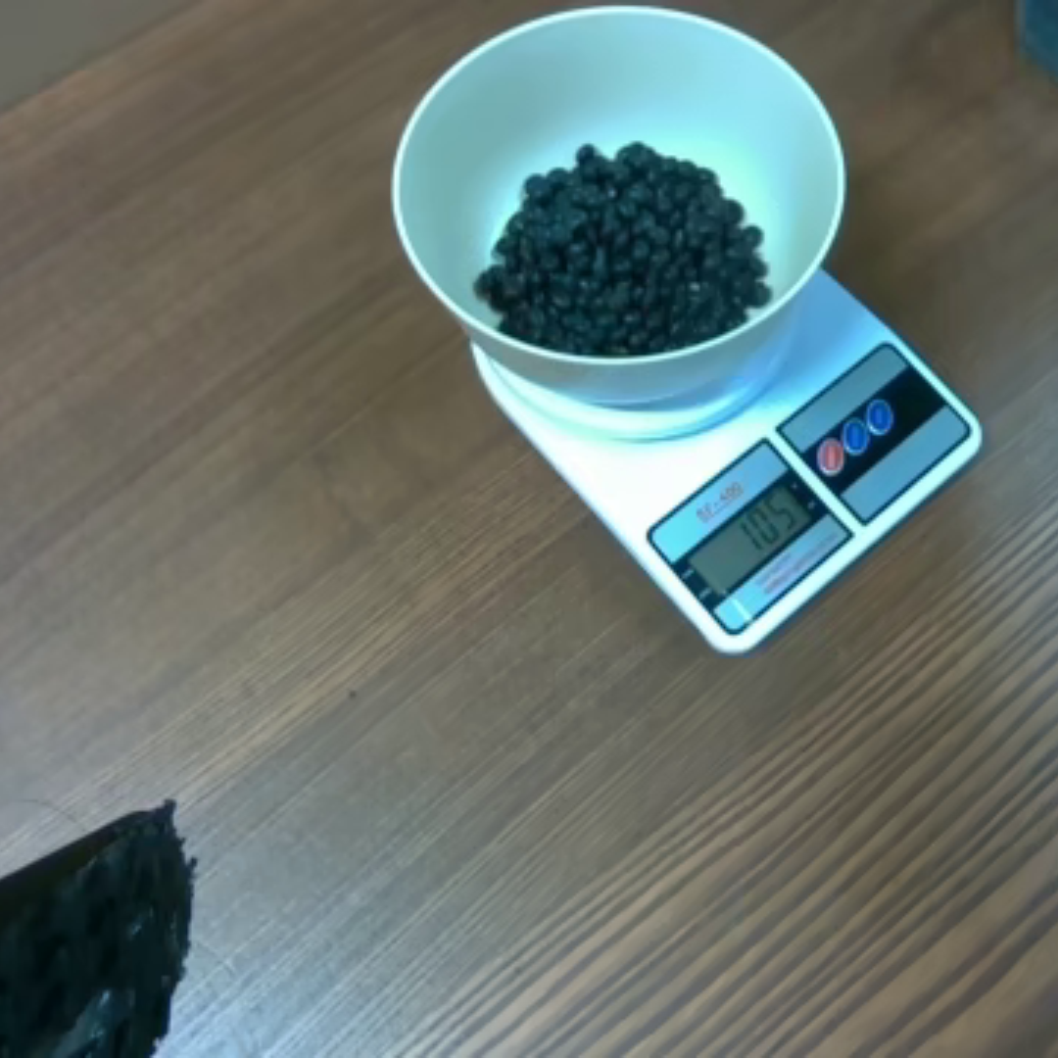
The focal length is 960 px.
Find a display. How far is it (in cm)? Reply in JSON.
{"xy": [771, 518], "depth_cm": 39.1}
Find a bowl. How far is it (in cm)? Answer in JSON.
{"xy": [606, 77], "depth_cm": 40.0}
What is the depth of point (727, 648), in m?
0.377
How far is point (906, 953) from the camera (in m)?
0.352
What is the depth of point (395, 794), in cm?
37.3
